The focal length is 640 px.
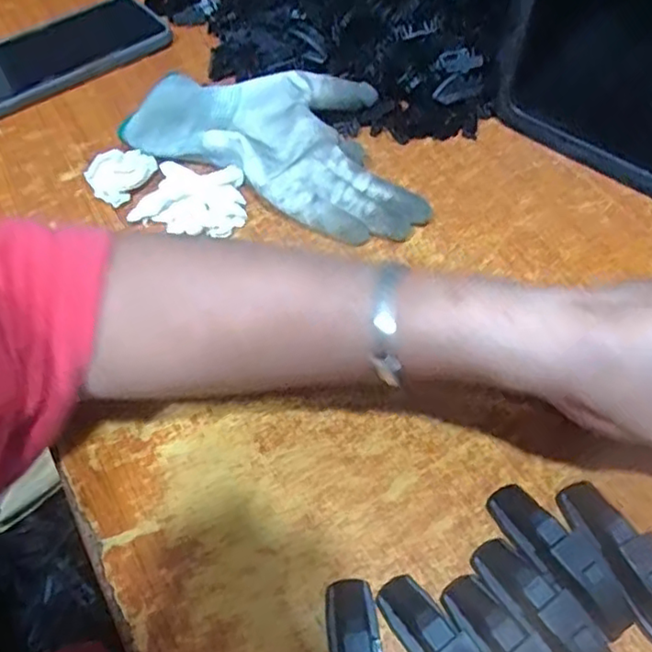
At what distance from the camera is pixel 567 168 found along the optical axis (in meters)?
0.452

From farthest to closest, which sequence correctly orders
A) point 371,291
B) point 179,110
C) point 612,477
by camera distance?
point 179,110, point 612,477, point 371,291

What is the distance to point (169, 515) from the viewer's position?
1.006 feet

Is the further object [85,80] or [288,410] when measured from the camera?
[85,80]

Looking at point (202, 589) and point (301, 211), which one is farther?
point (301, 211)

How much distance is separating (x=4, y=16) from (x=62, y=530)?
1.822 ft

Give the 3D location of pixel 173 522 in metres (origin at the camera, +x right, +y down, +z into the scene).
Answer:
(-0.073, 0.094, 0.305)

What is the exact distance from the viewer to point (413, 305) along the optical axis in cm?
25.3

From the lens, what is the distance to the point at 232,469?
1.052 ft

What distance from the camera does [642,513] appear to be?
0.307 meters

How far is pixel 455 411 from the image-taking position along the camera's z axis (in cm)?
34.6

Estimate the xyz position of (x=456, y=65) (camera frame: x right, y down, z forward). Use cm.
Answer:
(9.8, -19.4, 47.5)

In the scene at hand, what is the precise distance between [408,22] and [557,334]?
0.335 metres

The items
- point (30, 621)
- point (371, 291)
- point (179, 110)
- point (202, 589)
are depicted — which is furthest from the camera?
point (30, 621)

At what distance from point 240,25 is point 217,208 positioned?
0.675 feet

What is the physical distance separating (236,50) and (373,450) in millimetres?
351

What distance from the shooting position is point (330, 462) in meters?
0.323

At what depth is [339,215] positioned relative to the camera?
0.405 metres

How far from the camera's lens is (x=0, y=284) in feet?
0.784

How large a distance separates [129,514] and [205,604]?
0.191ft

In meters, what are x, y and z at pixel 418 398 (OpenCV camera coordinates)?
(0.050, 0.039, 0.343)

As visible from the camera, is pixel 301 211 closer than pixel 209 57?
Yes

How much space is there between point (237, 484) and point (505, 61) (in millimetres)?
341
